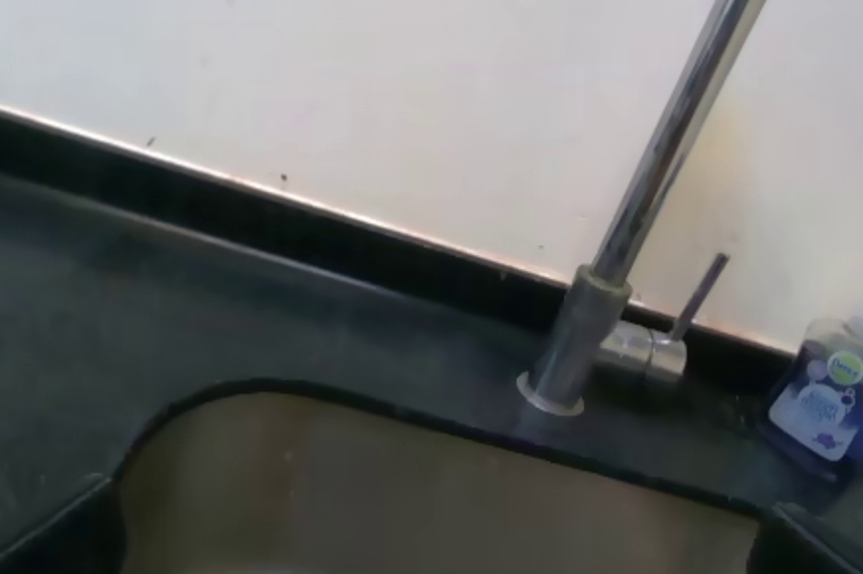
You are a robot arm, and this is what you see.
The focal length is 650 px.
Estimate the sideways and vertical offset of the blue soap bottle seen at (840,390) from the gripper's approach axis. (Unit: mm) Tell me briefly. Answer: Go 261 mm right and 179 mm down.
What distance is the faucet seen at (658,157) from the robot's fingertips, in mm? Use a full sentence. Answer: The gap between the jaw tips and the faucet seen at (658,157) is about 301 mm.
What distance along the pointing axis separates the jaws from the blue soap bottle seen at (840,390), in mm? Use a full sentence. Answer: To be level with the blue soap bottle seen at (840,390), the gripper must still advance 281 mm.
